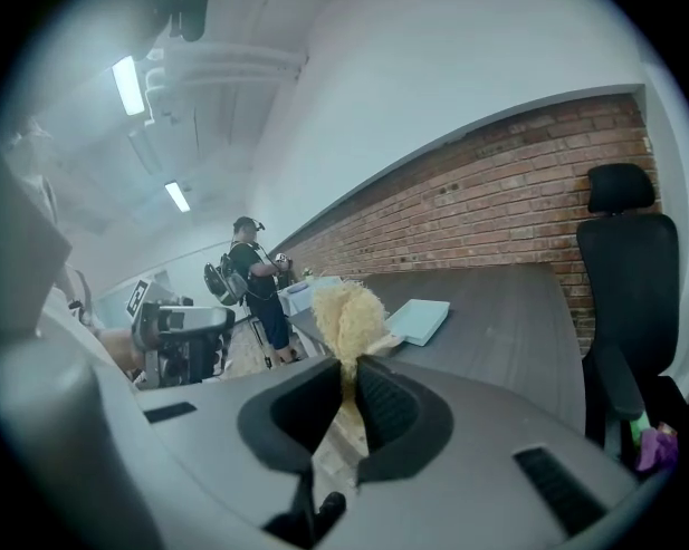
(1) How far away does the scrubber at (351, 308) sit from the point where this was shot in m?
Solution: 0.10
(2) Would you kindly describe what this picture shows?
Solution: A gripper holds a pale yellow, rough-textured item near a dark table in a room with a brick wall, an office chair and a person standing in the background.
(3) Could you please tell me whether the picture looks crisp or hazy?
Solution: The picture looks rather hazy and soft, with dark corners around the edge.
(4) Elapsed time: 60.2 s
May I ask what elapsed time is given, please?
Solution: The elapsed time given is 60.2 s.
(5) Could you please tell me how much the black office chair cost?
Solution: Sorry, I can't tell its price from the photo.
